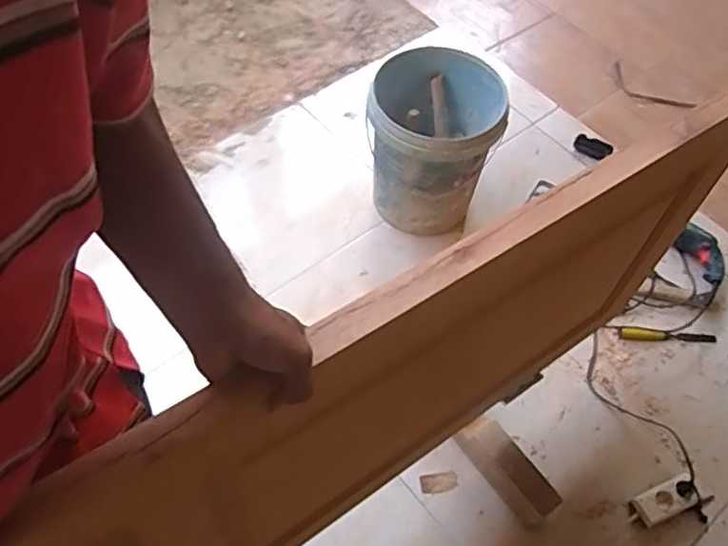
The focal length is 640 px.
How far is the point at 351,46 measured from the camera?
2.051 m

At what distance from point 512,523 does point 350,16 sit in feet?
5.502

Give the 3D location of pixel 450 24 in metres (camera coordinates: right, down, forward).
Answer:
(0.293, -0.843, 2.152)

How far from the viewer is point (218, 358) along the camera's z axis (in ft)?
1.684

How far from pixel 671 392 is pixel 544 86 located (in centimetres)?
105.6

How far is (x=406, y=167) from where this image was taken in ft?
4.771

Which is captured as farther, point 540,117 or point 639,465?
point 540,117

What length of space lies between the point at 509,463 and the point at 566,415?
0.814ft

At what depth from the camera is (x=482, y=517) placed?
128.1 centimetres

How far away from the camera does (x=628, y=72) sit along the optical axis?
2032 millimetres

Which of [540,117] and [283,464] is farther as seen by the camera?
[540,117]

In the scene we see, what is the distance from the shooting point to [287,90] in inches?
72.55

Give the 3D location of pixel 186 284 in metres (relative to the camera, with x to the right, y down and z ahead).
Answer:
(-0.137, 0.009, 0.489)

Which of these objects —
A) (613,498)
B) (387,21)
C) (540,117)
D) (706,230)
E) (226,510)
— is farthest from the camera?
(387,21)

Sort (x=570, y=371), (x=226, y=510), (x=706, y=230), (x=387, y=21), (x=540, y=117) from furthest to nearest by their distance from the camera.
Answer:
(x=387, y=21) > (x=540, y=117) > (x=706, y=230) > (x=570, y=371) > (x=226, y=510)

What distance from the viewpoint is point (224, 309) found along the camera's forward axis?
0.497 metres

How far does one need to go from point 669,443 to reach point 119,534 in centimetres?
119.4

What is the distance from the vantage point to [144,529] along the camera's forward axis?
595 millimetres

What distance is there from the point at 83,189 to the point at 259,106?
5.340 ft

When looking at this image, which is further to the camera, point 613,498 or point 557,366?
point 557,366

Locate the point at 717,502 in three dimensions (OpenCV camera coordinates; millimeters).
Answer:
(732, 476, 1317)

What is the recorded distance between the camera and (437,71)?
1546 mm

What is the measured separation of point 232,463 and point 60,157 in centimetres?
42.9
